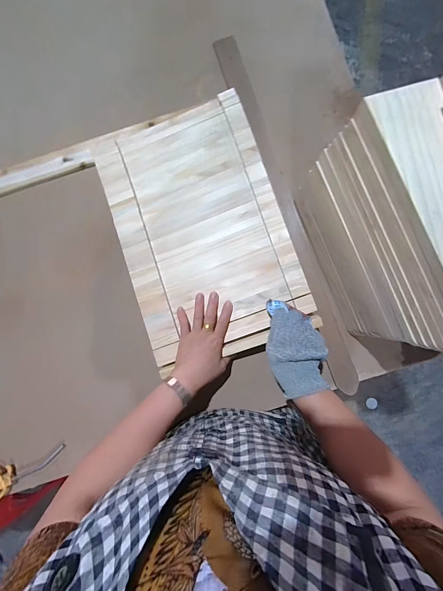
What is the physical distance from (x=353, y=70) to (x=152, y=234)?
151.7cm

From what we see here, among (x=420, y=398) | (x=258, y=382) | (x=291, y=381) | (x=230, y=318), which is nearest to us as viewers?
(x=291, y=381)

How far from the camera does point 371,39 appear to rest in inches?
53.68

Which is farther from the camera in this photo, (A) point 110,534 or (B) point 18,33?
(B) point 18,33

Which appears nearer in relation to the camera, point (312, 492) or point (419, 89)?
point (312, 492)

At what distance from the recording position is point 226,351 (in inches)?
19.57

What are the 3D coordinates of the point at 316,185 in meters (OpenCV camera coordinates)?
(0.156, -0.181, 0.451)

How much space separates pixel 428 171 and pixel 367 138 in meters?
0.074

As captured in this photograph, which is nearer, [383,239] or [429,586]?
[429,586]

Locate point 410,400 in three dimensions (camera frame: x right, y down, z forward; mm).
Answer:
(886, 492, 1280)

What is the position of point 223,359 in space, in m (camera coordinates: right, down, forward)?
(0.004, 0.116, 0.494)

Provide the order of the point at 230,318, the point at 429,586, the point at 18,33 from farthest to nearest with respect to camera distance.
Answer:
1. the point at 18,33
2. the point at 230,318
3. the point at 429,586

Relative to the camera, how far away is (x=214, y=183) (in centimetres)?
52.2

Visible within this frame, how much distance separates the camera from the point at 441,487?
1275mm

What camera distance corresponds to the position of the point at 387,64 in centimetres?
137.2

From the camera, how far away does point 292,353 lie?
403 millimetres

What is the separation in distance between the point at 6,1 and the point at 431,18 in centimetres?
182.0

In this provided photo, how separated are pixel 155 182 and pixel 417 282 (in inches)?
18.20

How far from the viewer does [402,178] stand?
28.1cm

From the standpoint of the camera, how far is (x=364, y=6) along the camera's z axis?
52.59 inches

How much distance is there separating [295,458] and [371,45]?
6.288 feet

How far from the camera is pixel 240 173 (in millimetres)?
510

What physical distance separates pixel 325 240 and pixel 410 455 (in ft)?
4.328
